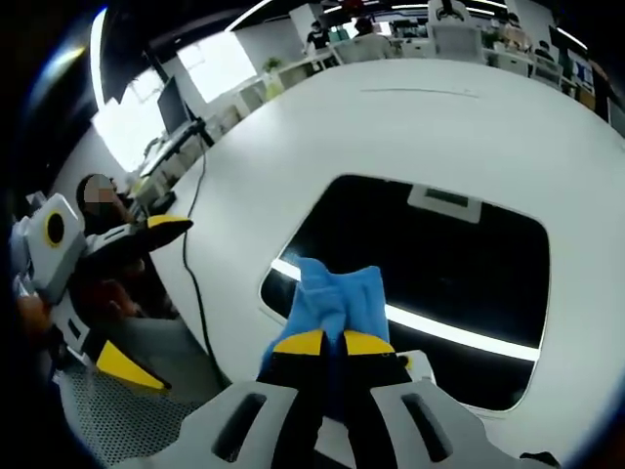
viewer distance to the blue cleaning cloth near [337, 298] (centimetres) ... 11.4
farther from camera (the surface at [206, 99] vs the surface at [366, 280]) ... surface at [206, 99]
larger camera distance the surface at [201, 364] or the surface at [479, 328] ... surface at [201, 364]
the surface at [253, 361] distance to camera (centimetres) ... 14.2
larger camera distance the surface at [313, 122] or the surface at [296, 238] ... surface at [313, 122]
